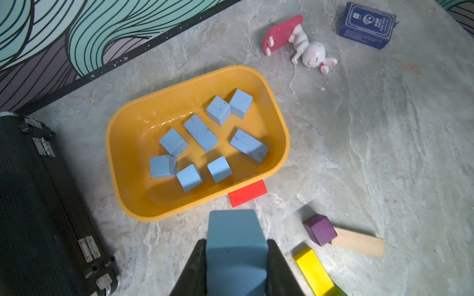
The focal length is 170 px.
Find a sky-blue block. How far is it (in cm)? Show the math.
Pixel: (236, 244)
Edge pixels: (206, 252), (267, 252)
Size in the image = 267 - 206 = 61 px
True size: about 3.0 cm
Distance from the camera = focal length * true size / size in the image = 170 * 3.0 / 61 = 8.4 cm
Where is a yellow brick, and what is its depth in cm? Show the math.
Pixel: (308, 262)
Edge pixels: (306, 279), (324, 268)
Size in the image = sqrt((324 - 306)^2 + (279 - 268)^2) = 21 px
True size: about 2.9 cm
Distance from the camera = focal length * true size / size in the image = 170 * 2.9 / 21 = 23.5 cm
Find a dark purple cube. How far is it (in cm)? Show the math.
Pixel: (318, 226)
Edge pixels: (309, 235), (330, 223)
Size in the image = sqrt((330 - 309)^2 + (235 - 223)^2) = 24 px
True size: about 3.4 cm
Distance from the camera = focal length * true size / size in the image = 170 * 3.4 / 24 = 24.1 cm
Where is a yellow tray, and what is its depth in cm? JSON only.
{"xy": [150, 198], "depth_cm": 27.3}
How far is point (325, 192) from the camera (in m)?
0.276
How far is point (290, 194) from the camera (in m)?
0.276
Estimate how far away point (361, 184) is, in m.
0.277
